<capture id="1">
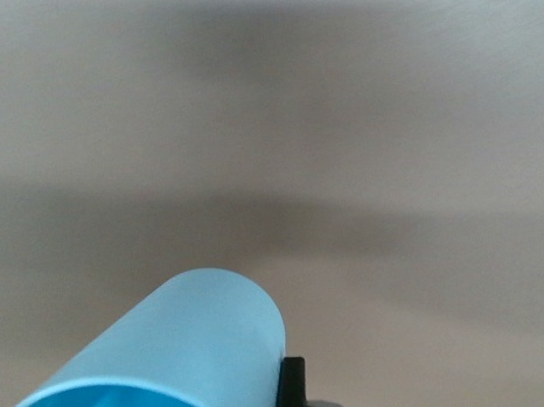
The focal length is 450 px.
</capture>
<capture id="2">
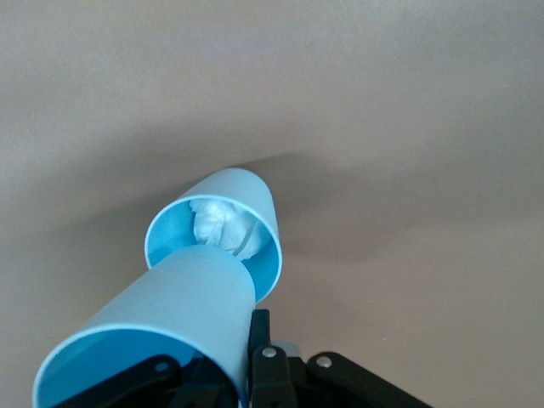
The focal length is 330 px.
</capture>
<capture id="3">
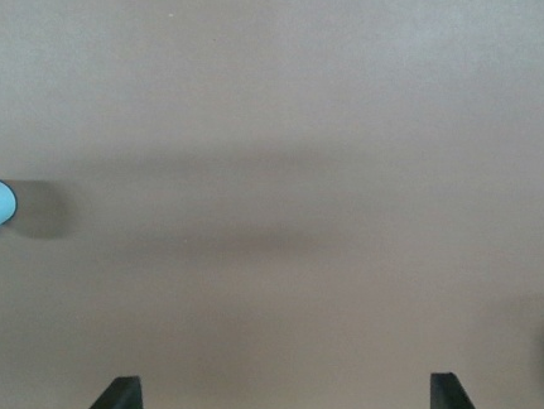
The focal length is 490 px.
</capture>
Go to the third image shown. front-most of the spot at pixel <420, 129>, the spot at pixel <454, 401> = the spot at pixel <454, 401>
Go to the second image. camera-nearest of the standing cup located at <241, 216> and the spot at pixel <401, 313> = the standing cup located at <241, 216>
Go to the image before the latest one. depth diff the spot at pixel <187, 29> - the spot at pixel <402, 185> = -3 cm
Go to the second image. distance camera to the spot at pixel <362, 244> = 26 cm
